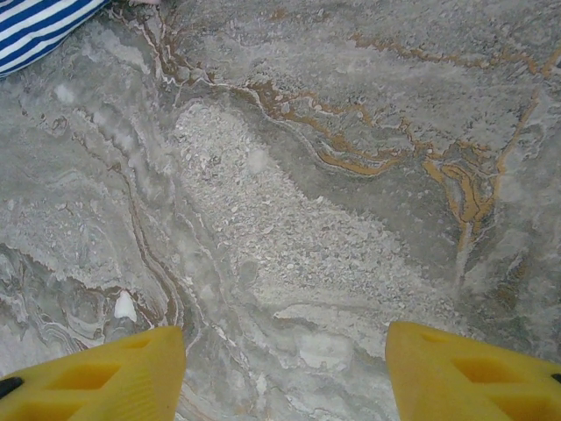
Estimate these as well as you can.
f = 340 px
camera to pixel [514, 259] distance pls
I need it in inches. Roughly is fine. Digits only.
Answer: 4
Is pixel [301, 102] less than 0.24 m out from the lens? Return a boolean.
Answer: true
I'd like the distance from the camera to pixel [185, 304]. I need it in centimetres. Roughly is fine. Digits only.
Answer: 19
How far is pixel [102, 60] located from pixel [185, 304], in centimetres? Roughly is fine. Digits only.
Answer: 19
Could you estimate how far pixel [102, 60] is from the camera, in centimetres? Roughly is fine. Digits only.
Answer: 25
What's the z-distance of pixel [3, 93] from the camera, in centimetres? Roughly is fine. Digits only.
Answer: 33
